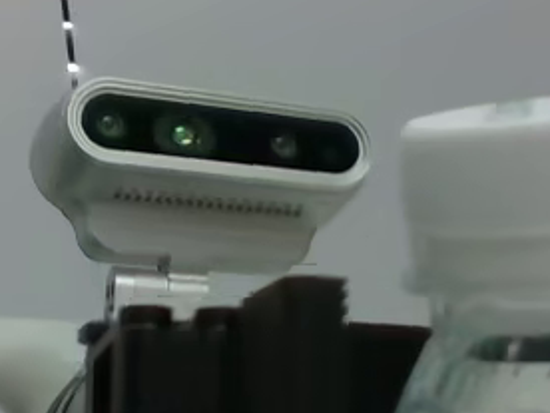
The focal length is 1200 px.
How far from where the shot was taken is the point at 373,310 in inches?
33.42

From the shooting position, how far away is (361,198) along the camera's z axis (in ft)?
2.799

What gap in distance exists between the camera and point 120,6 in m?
0.836

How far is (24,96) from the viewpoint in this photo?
817 mm

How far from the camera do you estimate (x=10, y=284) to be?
2.636 ft

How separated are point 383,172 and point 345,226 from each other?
47 mm

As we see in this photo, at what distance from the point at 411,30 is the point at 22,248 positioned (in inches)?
12.26

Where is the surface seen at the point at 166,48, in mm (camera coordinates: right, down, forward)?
(-75, -108, 839)

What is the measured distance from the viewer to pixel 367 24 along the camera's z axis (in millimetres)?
863

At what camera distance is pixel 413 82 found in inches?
34.06

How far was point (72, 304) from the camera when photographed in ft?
2.660

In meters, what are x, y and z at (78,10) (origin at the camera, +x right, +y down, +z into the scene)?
(-0.133, -0.132, 0.831)

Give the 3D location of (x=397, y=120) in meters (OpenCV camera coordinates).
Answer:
(0.087, -0.060, 0.861)

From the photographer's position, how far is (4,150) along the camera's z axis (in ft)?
2.660
